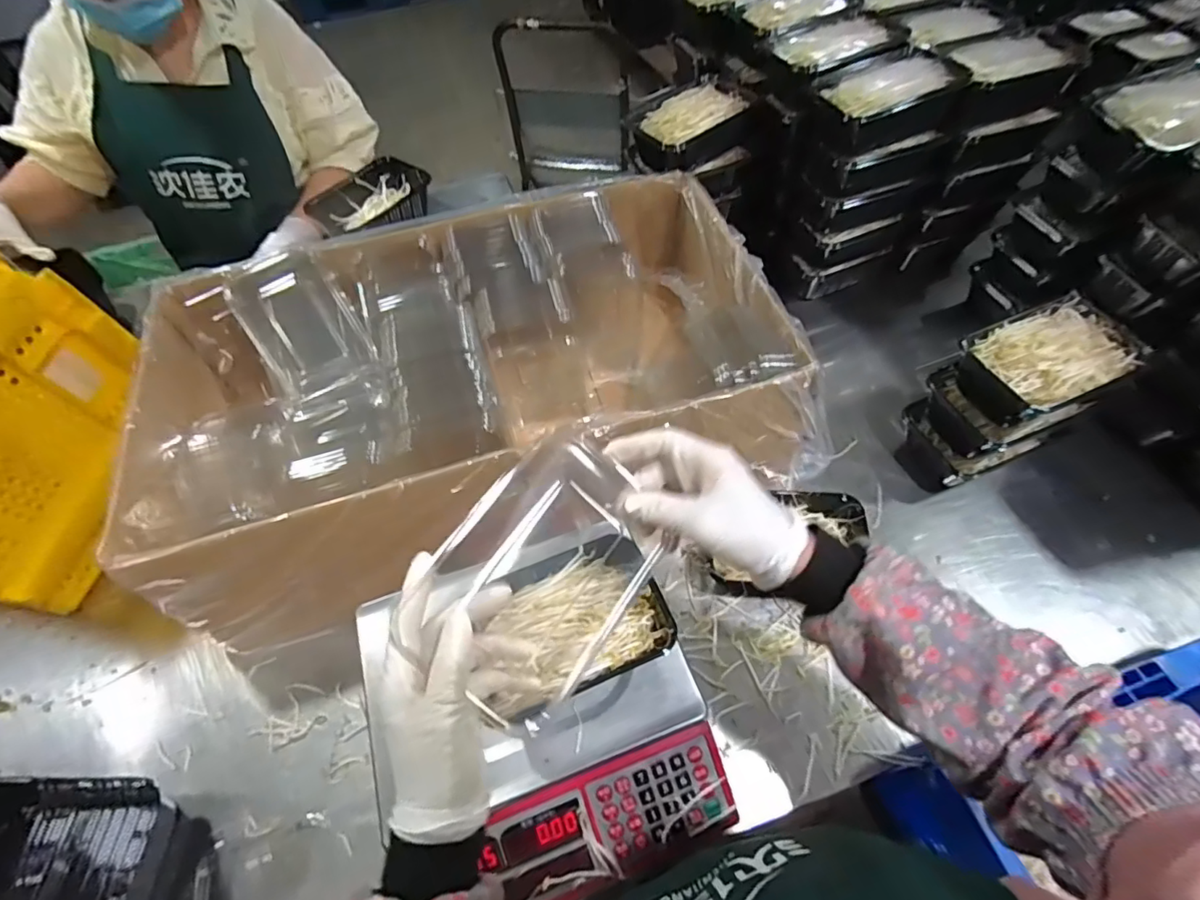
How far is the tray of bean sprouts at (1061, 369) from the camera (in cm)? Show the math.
Opposite edges: (963, 395), (1123, 330)
Actual size ≈ 19.7 cm
Size in the image = √((1123 − 963)² + (395 − 330)²) = 173 px
Focal length ≈ 550 px
Depth = focal length × actual size / size in the image = 550 × 19.7 / 173 = 62.6 cm
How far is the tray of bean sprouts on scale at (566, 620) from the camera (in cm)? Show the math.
Opposite edges: (470, 680), (651, 577)
Actual size ≈ 18.5 cm
Size in the image = √((651 − 470)² + (680 − 577)²) = 208 px
Depth = focal length × actual size / size in the image = 550 × 18.5 / 208 = 48.9 cm
